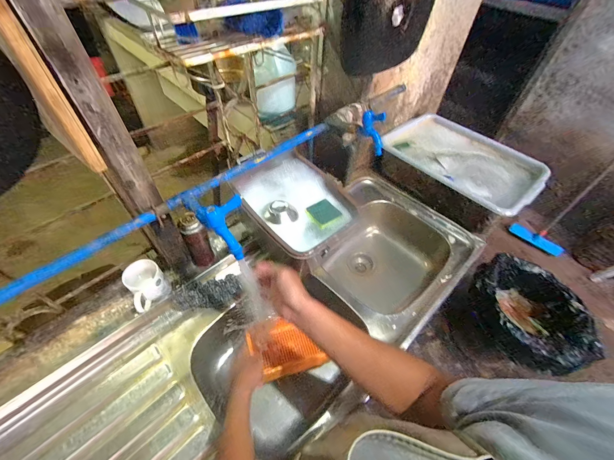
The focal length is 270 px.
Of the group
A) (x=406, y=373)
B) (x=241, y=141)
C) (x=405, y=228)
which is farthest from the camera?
(x=405, y=228)

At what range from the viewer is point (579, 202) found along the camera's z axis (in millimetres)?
1607

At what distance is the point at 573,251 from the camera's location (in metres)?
1.692

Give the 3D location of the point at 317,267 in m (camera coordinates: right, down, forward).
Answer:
(0.031, 0.107, 0.784)

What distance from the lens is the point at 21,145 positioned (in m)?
0.344

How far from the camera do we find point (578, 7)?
122.5 cm

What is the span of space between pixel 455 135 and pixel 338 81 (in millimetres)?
580

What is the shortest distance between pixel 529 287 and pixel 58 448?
1594 mm

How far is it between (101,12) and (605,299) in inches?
98.51

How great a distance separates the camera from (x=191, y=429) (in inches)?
21.76

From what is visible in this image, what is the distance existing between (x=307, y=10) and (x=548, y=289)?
1366mm

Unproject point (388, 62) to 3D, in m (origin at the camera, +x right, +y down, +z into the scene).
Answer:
(0.225, -0.465, 0.758)

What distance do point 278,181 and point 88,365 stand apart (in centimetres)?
61.8

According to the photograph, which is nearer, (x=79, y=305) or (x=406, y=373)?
(x=406, y=373)

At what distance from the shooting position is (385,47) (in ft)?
2.259

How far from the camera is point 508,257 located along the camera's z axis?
3.888 ft

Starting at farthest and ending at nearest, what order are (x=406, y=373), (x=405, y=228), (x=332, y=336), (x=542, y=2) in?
(x=542, y=2), (x=405, y=228), (x=332, y=336), (x=406, y=373)

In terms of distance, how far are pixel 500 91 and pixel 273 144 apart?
1635mm

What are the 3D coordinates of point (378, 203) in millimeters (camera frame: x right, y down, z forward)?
(264, -98, 1005)

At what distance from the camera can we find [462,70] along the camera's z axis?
6.182 feet

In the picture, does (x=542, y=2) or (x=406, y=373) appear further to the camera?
(x=542, y=2)

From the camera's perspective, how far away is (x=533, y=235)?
1.764 metres

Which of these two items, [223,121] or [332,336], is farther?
[223,121]
